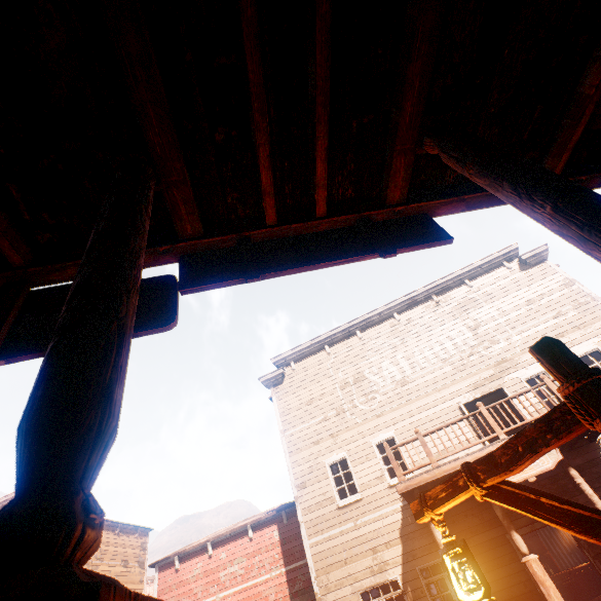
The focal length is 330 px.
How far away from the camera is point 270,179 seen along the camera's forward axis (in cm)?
222

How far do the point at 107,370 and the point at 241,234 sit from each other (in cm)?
166

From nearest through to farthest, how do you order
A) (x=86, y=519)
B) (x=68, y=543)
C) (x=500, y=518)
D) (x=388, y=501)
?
(x=68, y=543) → (x=86, y=519) → (x=500, y=518) → (x=388, y=501)

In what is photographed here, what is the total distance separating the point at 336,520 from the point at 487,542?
185 inches

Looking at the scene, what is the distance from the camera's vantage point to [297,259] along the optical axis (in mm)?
2262

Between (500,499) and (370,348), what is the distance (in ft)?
43.9

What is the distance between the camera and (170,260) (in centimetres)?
239

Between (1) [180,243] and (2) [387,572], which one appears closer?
(1) [180,243]

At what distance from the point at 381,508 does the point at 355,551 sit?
5.13 ft

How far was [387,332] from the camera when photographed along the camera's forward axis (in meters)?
15.6

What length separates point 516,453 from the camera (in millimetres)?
2027

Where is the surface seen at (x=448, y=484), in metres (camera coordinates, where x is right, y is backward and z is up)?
(1.07, -2.37, -1.33)

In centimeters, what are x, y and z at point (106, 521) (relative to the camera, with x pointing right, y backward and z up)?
(-1217, -2046, -1386)

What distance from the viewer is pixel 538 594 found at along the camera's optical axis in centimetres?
871

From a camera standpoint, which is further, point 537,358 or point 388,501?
point 388,501

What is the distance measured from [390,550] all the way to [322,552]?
2335 millimetres

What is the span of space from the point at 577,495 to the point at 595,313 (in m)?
6.83

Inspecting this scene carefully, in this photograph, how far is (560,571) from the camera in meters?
16.5

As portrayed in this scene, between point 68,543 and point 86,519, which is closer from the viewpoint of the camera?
point 68,543

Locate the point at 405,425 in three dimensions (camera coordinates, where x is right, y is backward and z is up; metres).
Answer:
(4.06, -12.64, -4.85)

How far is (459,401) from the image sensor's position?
12467 mm

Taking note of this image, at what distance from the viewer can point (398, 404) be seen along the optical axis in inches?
522

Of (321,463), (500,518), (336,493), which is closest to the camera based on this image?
(500,518)
